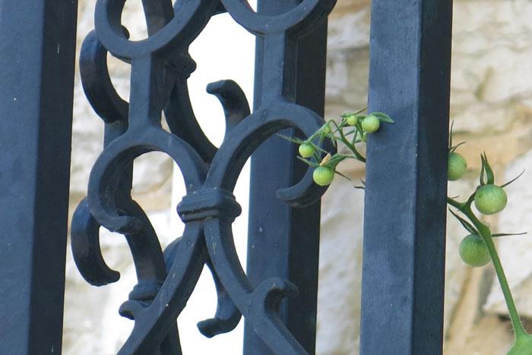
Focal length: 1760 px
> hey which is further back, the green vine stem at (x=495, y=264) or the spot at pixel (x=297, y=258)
Farther: the spot at pixel (x=297, y=258)
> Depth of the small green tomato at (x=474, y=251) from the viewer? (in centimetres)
I'd estimate 91.1 cm.
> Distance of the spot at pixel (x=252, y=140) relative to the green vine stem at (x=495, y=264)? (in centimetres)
It comes to 14.5 cm.
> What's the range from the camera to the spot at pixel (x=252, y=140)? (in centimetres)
Maybe 93.6 cm.
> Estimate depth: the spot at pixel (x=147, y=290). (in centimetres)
It's about 100.1 cm away.
